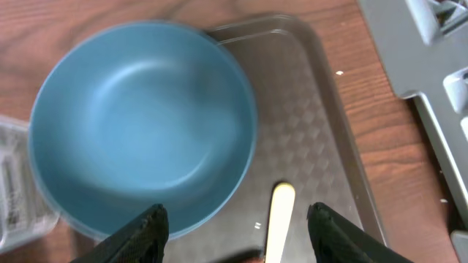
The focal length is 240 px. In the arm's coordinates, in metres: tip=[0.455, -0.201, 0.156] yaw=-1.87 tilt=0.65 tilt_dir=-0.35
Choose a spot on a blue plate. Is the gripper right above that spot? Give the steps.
Blue plate: at (143, 130)
Going straight down, the gripper lands at: (228, 195)
Offset right in the image ≈ -0.095 m
Offset up in the image ≈ 0.066 m
Image right, in the arm's axes = (cos(yaw), sin(yaw)) = (cos(-1.87), sin(-1.87)) = (-0.295, -0.956)
Image up, in the arm's axes = (-sin(yaw), cos(yaw)) = (0.956, -0.295)
Move = offset right × image right + offset up × image up = -0.095 × (-0.295, -0.956) + 0.066 × (0.956, -0.295) = (0.091, 0.071) m
Goal = tip + move = (0.455, -0.201) + (0.091, 0.071) = (0.546, -0.130) m
Length of the move = √(0.091² + 0.071²) = 0.115 m
Lined up (within 0.02 m)? 0.115 ≥ 0.02, so no
